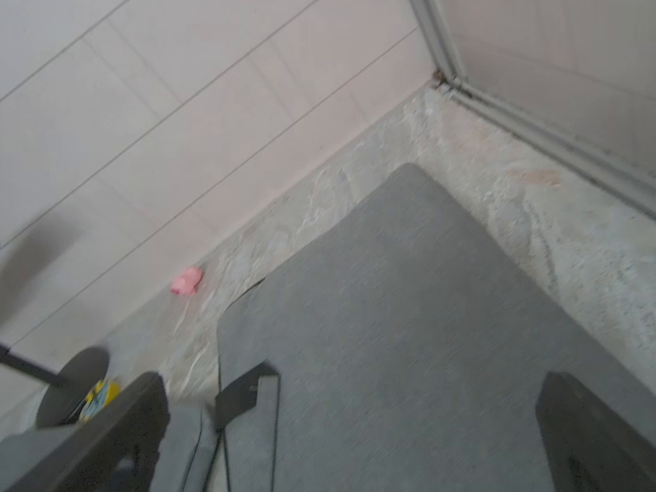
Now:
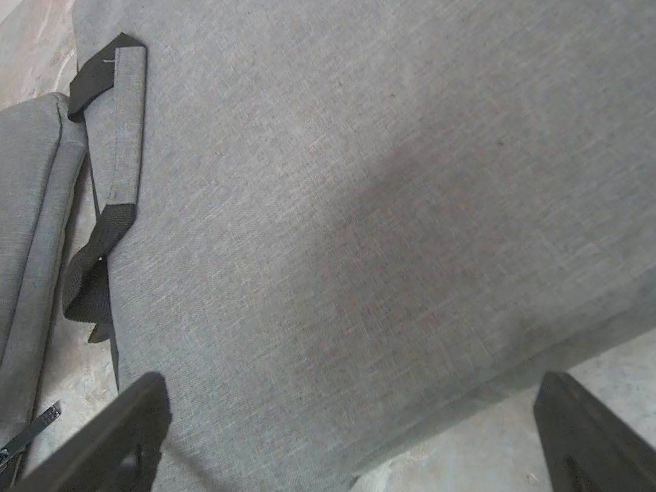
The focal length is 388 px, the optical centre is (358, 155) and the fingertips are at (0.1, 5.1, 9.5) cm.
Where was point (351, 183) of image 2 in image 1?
out of view
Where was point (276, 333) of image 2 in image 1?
out of view
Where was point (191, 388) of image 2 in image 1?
out of view
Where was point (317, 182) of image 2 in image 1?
out of view
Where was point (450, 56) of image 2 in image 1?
[511, 441]
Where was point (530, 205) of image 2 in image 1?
out of view
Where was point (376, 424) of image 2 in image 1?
out of view
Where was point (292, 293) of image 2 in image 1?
out of view
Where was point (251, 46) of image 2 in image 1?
[364, 397]
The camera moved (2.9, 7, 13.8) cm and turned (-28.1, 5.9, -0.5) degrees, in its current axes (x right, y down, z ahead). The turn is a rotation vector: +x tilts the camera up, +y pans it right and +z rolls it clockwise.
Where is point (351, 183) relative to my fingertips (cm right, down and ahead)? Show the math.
Match in image 1: out of view, so can't triangulate
Estimated depth ≈ 17.6 cm
Right of the camera = (x - centre x) · depth / focal length = (351 - 358) · 17.6 / 388 = -0.3 cm
Down from the camera = (y - centre y) · depth / focal length = (183 - 155) · 17.6 / 388 = 1.3 cm
Offset = (right, down, depth) - fingertips = (-0.3, 1.3, 17.6) - (0.1, 5.1, 9.5) = (-0.4, -3.8, 8.1) cm
Between the fingers? no
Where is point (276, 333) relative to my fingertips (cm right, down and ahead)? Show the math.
Match in image 1: out of view, so can't triangulate
Estimated depth ≈ 17.2 cm
Right of the camera ≈ -3.6 cm
Down from the camera ≈ 7.3 cm
Offset = (right, down, depth) - fingertips = (-3.6, 7.3, 17.2) - (0.1, 5.1, 9.5) = (-3.7, 2.2, 7.7) cm
Between the fingers? no
